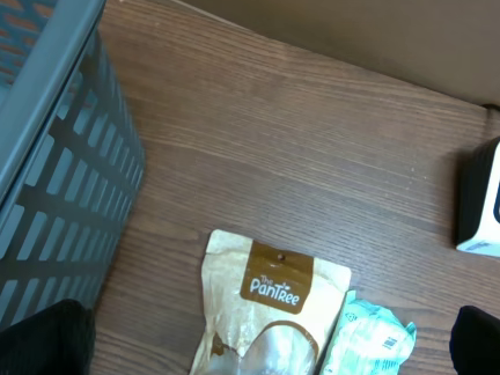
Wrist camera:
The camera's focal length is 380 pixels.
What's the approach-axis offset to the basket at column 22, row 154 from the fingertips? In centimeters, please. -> In the pointing direction, the distance still to close between the jaws and the basket at column 22, row 154 is 5.5cm.
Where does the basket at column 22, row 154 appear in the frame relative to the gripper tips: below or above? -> In the frame, the basket at column 22, row 154 is above the gripper tips.
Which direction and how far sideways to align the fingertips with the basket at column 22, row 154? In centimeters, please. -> The lateral offset of the basket at column 22, row 154 from the gripper fingertips is 8.8cm to the left.
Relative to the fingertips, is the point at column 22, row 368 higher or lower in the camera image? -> The point at column 22, row 368 is lower in the camera image.
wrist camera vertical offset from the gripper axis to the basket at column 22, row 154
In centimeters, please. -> Aligning the fingers with the basket at column 22, row 154, as seen in the wrist camera, takes a vertical move of 2.4cm up.
